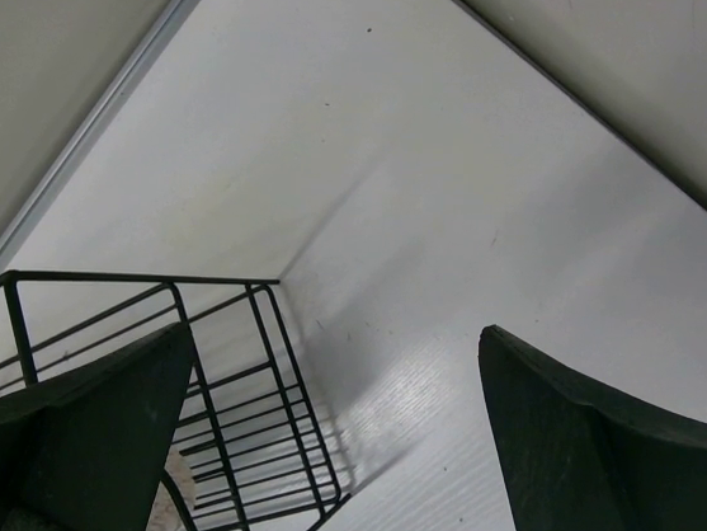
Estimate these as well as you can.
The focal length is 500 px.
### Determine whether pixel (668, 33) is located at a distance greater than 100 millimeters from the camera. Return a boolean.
true

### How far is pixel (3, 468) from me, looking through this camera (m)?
about 0.071 meters

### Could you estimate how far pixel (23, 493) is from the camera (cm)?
about 7.5 centimeters

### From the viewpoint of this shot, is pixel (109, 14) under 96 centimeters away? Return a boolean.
true

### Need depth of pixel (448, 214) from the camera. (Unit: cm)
about 39.8 centimeters

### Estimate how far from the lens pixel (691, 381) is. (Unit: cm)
about 33.2 centimeters

